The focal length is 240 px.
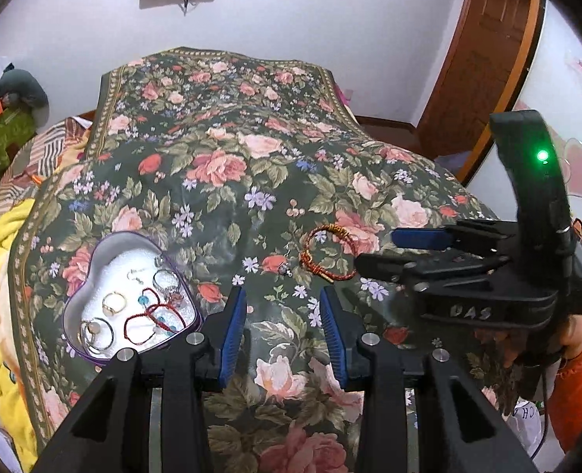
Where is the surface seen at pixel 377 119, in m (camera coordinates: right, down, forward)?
(0.792, -1.060, 1.896)

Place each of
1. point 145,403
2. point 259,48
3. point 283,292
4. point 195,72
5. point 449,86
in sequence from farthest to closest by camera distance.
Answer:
point 449,86 > point 259,48 > point 195,72 > point 283,292 > point 145,403

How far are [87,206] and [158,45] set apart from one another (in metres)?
1.346

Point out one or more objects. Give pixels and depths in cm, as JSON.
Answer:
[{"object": "heart-shaped tin", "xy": [105, 276], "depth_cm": 14.0}]

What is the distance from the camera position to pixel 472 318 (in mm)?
88

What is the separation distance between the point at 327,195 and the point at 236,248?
11.4 centimetres

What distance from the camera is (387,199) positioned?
0.263 meters

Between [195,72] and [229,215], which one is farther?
[195,72]

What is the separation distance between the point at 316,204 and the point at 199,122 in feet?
0.856

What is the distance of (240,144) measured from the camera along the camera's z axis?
27.1 cm

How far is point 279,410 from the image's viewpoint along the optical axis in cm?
12.9

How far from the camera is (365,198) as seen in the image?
10.52 inches

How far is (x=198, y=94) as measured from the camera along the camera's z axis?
501 mm

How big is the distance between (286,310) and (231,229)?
8.5 centimetres

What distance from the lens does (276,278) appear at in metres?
0.200

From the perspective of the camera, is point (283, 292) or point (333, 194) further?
point (333, 194)

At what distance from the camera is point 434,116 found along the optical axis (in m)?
1.680

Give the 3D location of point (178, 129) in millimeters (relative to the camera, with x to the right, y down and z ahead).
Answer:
(-230, -220, 418)
